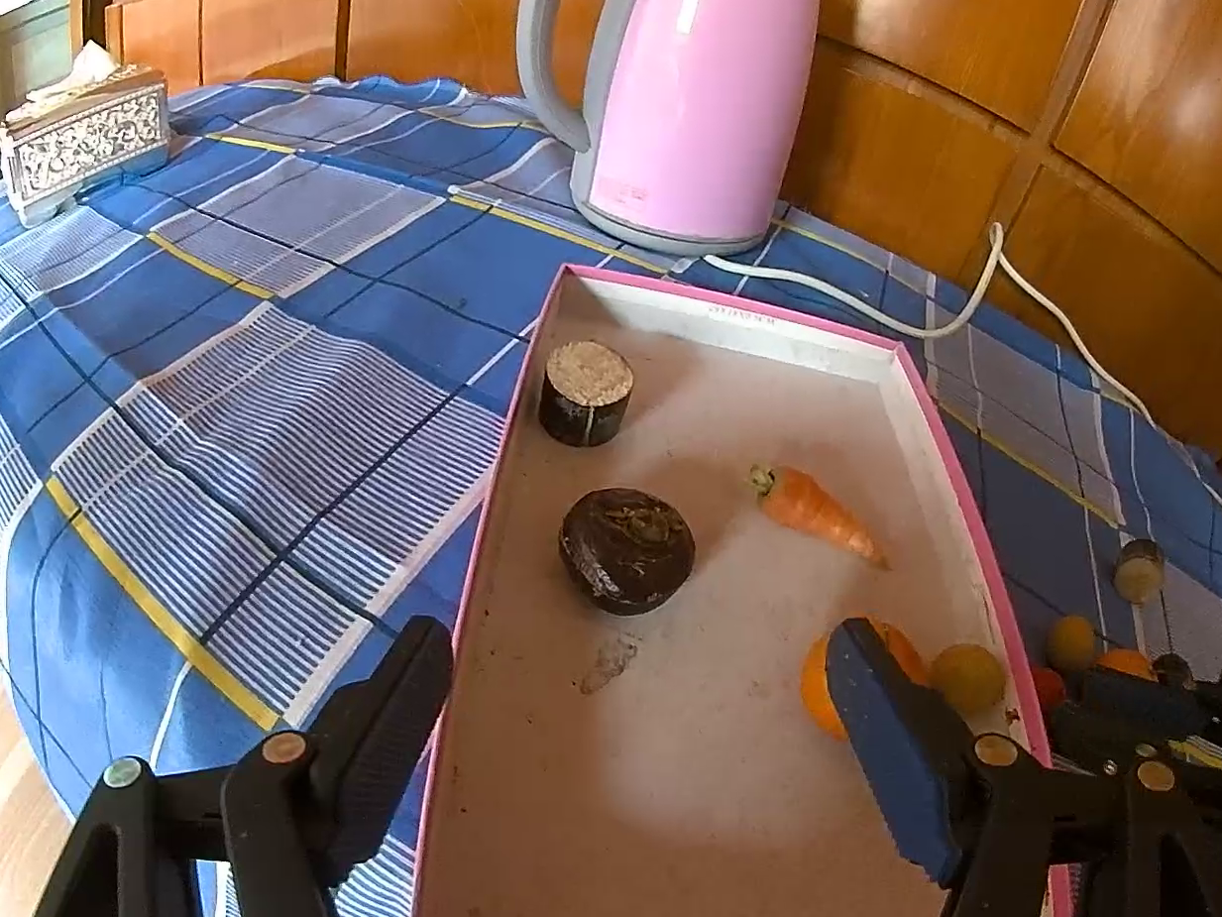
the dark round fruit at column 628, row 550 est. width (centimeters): 4.2
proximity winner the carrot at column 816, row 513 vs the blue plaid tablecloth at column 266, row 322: carrot
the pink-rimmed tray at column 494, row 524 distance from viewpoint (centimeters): 18.6
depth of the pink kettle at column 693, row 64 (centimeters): 29.5
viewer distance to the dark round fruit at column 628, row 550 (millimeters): 185
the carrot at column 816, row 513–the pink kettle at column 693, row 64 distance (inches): 10.2
